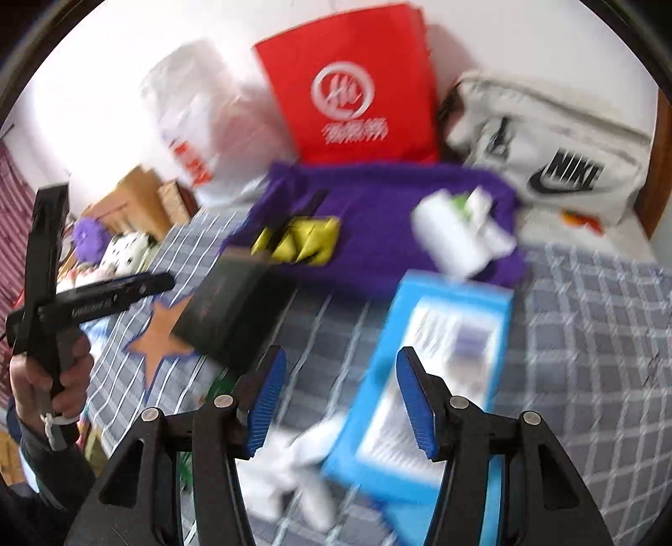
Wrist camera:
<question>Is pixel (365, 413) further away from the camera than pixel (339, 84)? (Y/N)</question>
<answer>N.</answer>
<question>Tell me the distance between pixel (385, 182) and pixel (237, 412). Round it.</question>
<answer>Around 0.36 meters.</answer>
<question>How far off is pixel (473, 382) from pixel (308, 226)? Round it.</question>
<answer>Around 0.26 meters.</answer>
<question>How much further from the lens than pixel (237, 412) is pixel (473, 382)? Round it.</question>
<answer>Around 0.07 meters.</answer>
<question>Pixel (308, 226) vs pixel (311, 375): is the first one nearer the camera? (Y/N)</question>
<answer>N.</answer>
